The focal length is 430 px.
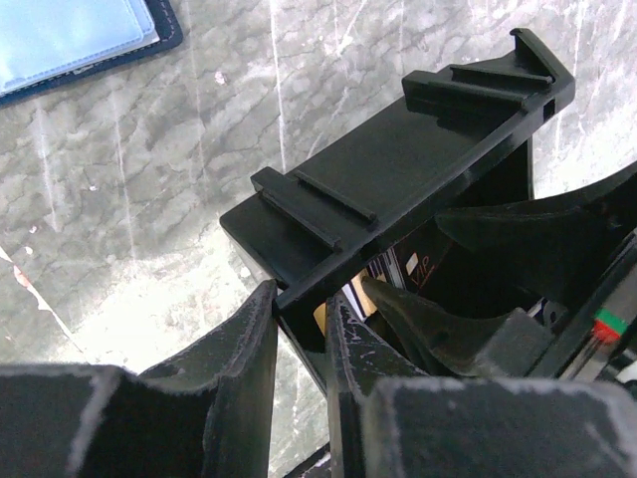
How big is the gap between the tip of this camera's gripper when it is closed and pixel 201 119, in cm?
10.2

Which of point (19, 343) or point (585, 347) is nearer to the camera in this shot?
point (585, 347)

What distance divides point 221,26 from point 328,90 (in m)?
0.06

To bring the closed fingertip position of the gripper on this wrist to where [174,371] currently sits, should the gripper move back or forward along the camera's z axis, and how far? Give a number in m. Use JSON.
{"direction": "back", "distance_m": 0.077}

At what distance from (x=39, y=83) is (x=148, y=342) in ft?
0.40

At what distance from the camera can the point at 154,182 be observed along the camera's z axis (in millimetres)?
196

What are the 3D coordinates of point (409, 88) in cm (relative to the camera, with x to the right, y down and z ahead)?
(4.4, -7.2, 20.6)

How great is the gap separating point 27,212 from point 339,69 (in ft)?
0.53

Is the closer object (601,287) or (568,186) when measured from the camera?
(601,287)

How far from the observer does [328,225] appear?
0.14m

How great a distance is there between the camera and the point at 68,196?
0.598 ft

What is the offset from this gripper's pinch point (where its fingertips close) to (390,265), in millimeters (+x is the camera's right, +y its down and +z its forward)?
(43, -4, 81)

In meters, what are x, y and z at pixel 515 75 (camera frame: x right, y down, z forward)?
(0.077, -0.064, 0.167)

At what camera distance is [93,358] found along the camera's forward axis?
201 millimetres

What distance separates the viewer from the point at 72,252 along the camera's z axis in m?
0.19

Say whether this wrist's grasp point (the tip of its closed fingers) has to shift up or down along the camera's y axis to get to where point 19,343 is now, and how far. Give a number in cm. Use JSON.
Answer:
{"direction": "down", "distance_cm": 2.7}

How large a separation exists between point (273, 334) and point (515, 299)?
0.567 ft

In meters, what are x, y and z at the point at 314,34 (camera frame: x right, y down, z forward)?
(-0.002, -0.102, 0.214)

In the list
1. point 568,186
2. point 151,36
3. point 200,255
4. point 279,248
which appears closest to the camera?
point 279,248

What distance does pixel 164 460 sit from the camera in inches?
1.18

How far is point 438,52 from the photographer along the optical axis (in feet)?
0.82

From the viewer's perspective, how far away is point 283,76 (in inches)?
8.35

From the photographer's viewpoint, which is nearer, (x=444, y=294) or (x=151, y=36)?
(x=151, y=36)

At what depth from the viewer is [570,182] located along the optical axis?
33.1 centimetres

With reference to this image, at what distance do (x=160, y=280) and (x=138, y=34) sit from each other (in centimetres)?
10.8

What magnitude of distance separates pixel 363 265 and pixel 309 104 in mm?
120

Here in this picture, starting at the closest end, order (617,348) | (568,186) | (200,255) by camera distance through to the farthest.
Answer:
(617,348), (200,255), (568,186)
